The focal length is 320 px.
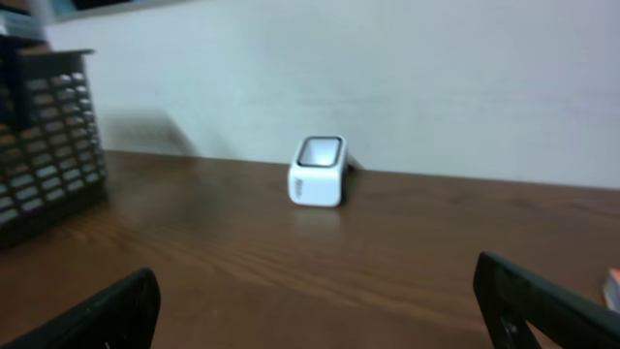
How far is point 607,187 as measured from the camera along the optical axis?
1.655 ft

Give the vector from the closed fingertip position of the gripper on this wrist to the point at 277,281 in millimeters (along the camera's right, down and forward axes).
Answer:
(-35, 96, 284)

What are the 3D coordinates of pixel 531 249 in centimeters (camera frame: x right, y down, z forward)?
(28.2, 9.6, 39.1)

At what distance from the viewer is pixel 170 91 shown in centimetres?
76.8

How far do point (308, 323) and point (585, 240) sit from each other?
1.209 feet

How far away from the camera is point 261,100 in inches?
26.77

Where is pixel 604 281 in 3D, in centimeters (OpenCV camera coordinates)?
(31.9, 11.7, 33.5)

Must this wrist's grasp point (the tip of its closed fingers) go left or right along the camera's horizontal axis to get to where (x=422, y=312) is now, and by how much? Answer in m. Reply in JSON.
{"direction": "right", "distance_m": 0.119}

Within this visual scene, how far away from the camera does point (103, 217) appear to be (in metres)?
0.564

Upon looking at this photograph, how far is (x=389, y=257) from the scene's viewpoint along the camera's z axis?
0.400 m

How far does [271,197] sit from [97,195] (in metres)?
0.352

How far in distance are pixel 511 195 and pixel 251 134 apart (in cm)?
52.6

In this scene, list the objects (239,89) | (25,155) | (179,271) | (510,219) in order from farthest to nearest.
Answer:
(239,89) > (25,155) > (510,219) > (179,271)

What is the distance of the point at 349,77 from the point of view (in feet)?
1.933

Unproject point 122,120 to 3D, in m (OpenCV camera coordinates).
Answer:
(-0.517, -0.147, 0.875)

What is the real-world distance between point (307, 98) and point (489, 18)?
33.2cm

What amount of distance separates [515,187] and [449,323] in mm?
336

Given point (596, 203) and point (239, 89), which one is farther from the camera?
point (239, 89)

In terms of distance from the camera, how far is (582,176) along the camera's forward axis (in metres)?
0.511

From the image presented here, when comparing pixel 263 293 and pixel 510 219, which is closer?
pixel 263 293

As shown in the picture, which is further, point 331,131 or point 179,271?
point 331,131

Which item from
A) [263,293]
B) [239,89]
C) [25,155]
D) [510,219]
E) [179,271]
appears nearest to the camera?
[263,293]

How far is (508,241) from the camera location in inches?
16.06

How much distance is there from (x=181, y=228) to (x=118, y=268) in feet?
0.344

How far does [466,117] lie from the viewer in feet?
1.775

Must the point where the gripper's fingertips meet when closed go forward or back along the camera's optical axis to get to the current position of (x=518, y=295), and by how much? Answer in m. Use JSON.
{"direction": "back", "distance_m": 0.021}

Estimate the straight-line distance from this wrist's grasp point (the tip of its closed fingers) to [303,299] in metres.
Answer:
0.276
